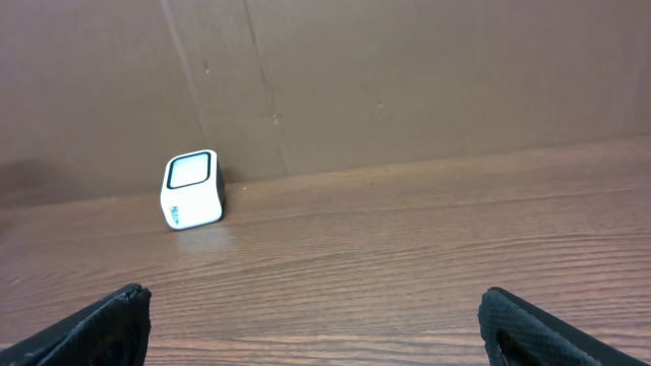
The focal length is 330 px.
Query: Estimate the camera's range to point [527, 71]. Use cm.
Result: approximately 52.1 centimeters
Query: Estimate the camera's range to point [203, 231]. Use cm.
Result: approximately 51.6 centimeters
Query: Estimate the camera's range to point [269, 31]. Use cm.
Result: approximately 54.3 centimeters
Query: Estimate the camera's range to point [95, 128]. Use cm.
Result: approximately 67.0 centimeters
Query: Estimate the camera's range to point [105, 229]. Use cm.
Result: approximately 58.5 centimeters
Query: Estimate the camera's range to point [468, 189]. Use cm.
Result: approximately 49.2 centimeters
